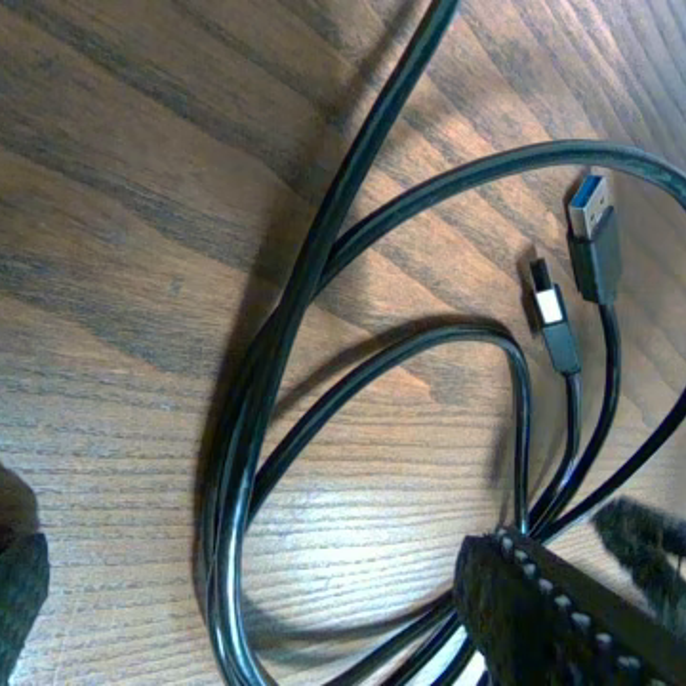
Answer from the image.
The Euclidean distance from the gripper fingertips to the small plug near [549, 303] is 0.12 m.
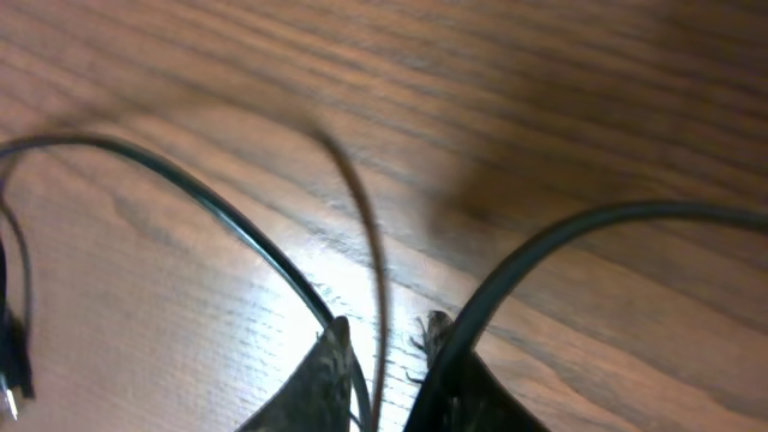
The Euclidean distance from the gripper fingertips to the small plug near [19, 383] is 0.20 m.
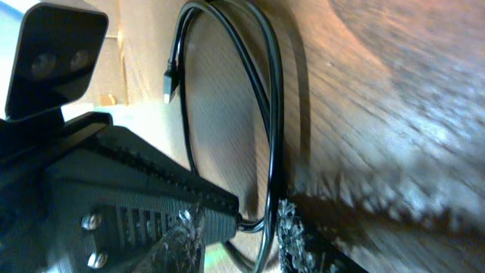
The Euclidean distance from the gripper fingertips to the smaller plug is 0.13 m.
